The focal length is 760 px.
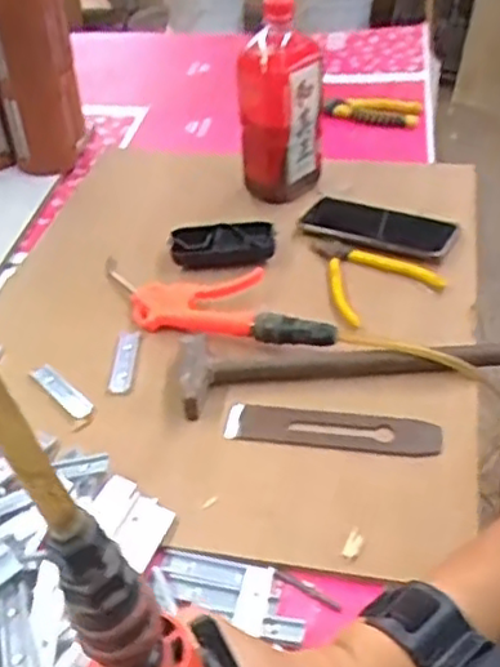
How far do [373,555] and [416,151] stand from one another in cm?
65.3

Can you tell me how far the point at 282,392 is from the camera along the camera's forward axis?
0.643 metres

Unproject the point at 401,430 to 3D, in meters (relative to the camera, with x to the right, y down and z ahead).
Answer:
(0.120, 0.077, 0.603)

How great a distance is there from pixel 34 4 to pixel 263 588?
662 millimetres

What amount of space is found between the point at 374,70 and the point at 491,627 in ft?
3.058

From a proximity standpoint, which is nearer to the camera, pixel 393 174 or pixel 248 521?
pixel 248 521

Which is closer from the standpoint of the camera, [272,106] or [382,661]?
[382,661]

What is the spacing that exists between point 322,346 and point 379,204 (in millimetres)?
241

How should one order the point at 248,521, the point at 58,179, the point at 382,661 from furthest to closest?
the point at 58,179 > the point at 248,521 > the point at 382,661

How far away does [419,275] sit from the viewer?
29.28 inches

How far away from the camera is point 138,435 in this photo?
0.618m

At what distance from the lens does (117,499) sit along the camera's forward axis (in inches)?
22.15

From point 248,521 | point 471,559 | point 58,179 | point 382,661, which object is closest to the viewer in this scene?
point 382,661

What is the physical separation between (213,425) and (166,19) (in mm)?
1927

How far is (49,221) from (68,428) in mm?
330

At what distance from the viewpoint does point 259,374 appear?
0.649 meters

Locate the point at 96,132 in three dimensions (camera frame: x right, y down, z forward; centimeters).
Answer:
(-20.5, -26.8, 103.0)

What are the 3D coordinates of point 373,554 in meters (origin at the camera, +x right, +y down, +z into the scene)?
(0.085, 0.152, 0.520)

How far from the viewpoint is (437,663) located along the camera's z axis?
34.7 cm

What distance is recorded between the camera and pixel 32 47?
858mm

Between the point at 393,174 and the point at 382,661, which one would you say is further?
the point at 393,174

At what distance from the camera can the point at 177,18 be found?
2.214 meters

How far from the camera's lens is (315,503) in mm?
552
